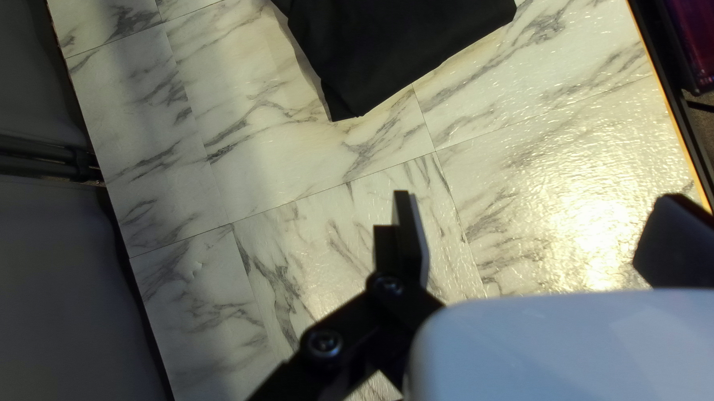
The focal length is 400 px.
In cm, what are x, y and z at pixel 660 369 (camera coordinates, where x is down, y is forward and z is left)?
(2.5, 6.3, -4.7)

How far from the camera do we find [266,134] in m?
0.571

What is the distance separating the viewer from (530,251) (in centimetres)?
54.8

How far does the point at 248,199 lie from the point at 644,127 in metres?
0.551

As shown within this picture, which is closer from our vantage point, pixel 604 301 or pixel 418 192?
pixel 604 301

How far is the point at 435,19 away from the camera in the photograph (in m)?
0.510

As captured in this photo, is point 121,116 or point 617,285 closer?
point 617,285

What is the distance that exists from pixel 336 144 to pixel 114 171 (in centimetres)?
32.4

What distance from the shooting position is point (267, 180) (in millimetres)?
569

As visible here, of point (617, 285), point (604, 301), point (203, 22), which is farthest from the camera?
point (203, 22)

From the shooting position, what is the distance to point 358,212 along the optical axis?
562 mm

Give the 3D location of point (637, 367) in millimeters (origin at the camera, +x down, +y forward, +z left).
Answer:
(25, 63, -44)

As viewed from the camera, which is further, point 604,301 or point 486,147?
point 486,147

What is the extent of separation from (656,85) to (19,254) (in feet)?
2.668

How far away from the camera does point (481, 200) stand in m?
0.553

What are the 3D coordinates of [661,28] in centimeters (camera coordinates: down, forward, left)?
(-25.0, 54.9, -41.4)

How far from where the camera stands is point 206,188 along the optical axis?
573 millimetres

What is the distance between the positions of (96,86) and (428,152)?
0.489 m

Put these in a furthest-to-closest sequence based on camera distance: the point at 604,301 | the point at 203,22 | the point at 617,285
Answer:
the point at 203,22 → the point at 617,285 → the point at 604,301

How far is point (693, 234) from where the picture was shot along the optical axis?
0.121 m

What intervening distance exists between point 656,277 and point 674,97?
55.6cm

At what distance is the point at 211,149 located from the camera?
57.4 cm

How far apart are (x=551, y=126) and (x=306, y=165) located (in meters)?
0.342
